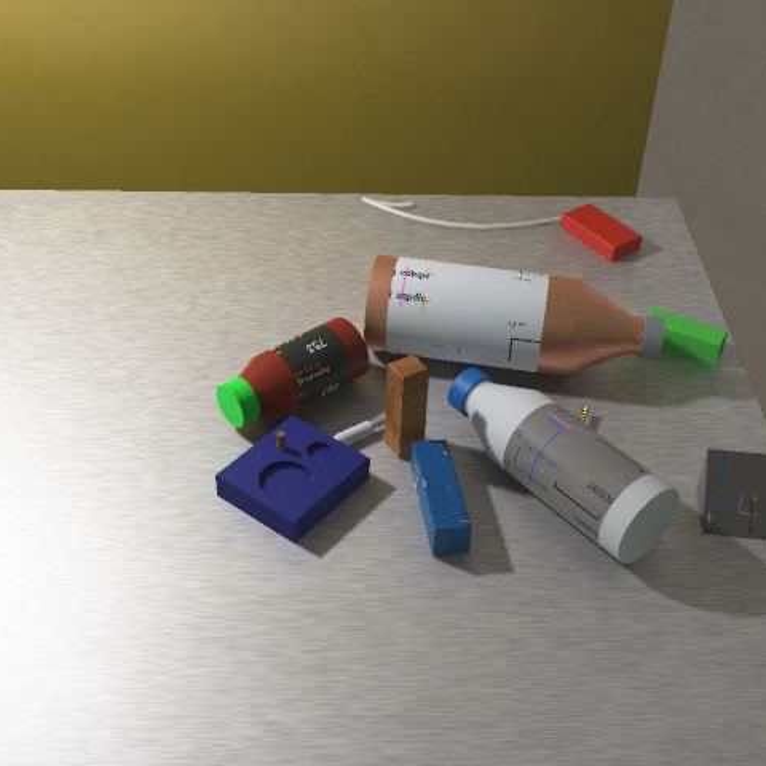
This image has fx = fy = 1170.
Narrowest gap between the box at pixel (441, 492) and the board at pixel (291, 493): 2.7 cm
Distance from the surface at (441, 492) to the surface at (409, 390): 6.6 cm
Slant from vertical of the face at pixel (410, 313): 28°
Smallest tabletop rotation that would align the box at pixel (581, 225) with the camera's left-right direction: 55°
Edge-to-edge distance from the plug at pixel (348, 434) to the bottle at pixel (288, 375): 3.1 cm
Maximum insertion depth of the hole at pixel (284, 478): 0.4 cm
